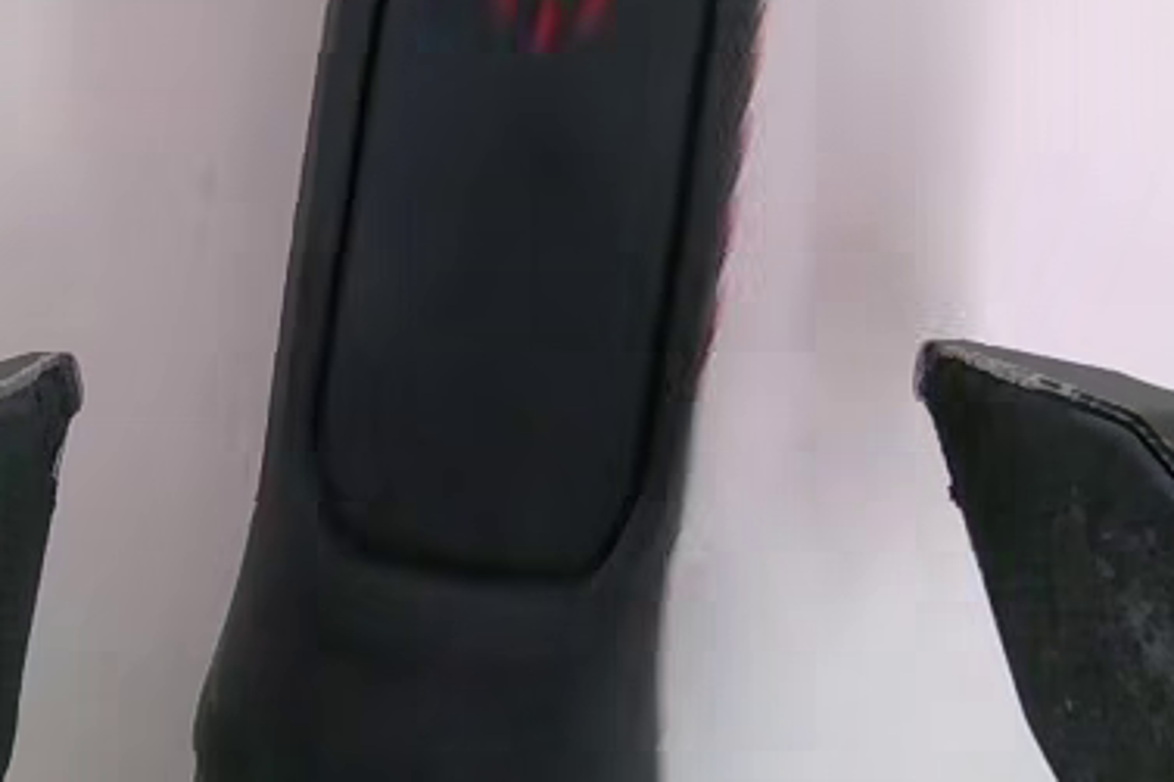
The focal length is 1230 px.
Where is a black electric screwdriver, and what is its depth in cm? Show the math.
Location: (428, 730)
Edges: (290, 273), (709, 330)
Span in pixels = √((709 - 290)² + (330 - 273)²) = 423 px
Actual span ≈ 3.2 cm
Distance = focal length · actual span / span in pixels = 1230 · 3.2 / 423 = 9.3 cm
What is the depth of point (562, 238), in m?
0.089
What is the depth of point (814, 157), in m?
0.113
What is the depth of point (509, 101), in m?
0.088
